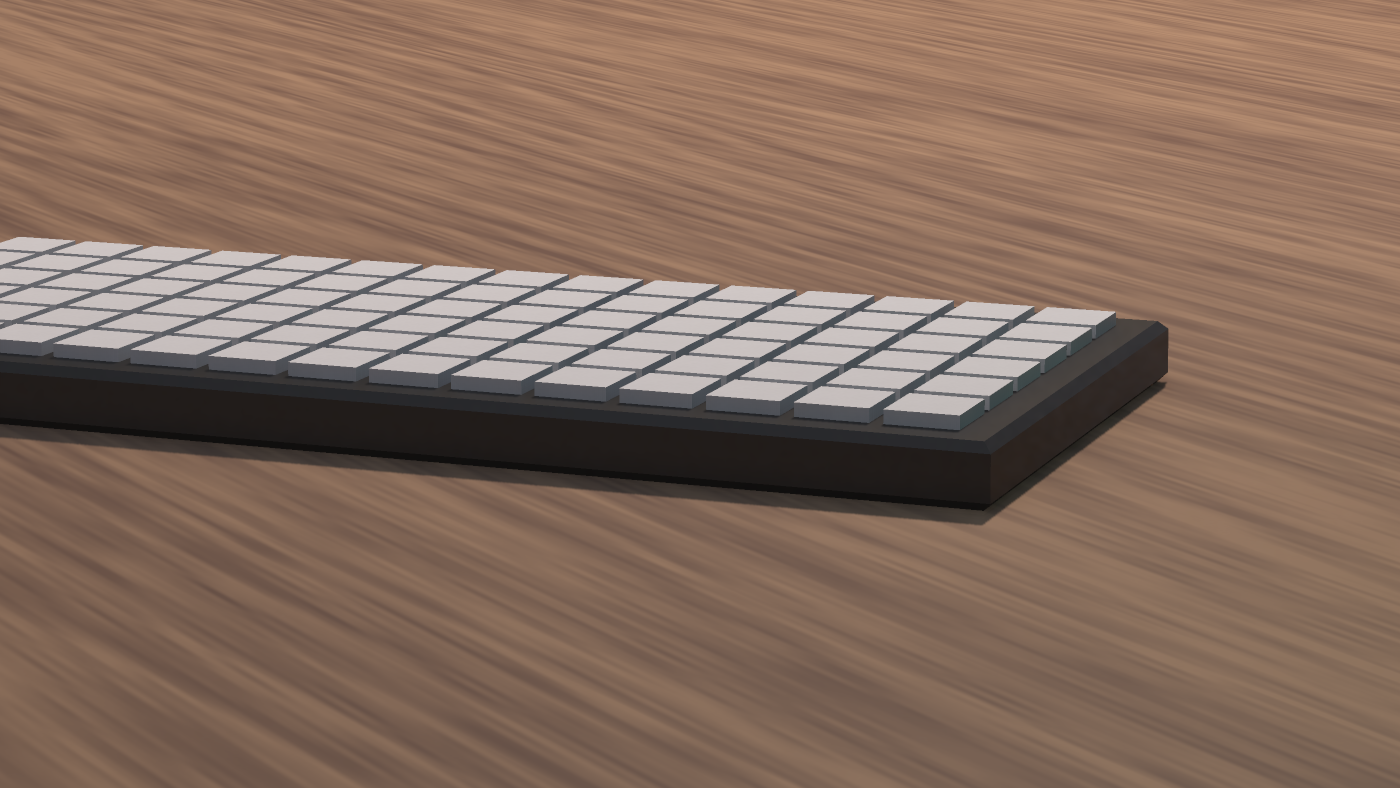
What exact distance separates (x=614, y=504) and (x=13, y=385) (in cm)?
14.9

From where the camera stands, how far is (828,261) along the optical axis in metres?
1.044

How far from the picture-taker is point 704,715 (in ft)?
2.137

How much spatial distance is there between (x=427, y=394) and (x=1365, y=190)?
409 millimetres

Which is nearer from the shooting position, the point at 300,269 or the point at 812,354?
the point at 812,354

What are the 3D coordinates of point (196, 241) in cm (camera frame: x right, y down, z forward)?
(-13.6, -4.1, 108.0)

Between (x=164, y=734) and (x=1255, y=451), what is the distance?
278 mm

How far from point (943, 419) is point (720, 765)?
17.9cm

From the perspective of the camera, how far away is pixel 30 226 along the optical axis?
1.104 meters

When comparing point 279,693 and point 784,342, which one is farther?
point 784,342

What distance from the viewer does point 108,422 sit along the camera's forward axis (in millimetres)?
852

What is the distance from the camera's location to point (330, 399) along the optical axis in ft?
2.724

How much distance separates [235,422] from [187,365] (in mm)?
21

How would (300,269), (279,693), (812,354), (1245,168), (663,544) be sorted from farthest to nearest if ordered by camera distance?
(1245,168) > (300,269) > (812,354) > (663,544) > (279,693)

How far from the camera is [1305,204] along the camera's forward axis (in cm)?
112.4

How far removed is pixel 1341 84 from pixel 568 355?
57.4 centimetres

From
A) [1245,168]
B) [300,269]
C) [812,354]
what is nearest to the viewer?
[812,354]

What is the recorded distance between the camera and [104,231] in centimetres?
109.6

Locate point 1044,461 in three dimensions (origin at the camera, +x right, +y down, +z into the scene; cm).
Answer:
(7.0, 1.4, 81.2)

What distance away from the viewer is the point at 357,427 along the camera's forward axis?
2.721 ft

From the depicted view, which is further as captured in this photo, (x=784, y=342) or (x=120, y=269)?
(x=120, y=269)

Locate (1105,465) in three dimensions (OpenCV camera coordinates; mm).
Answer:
(83, 15, 819)

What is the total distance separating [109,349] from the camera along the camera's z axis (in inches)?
33.82
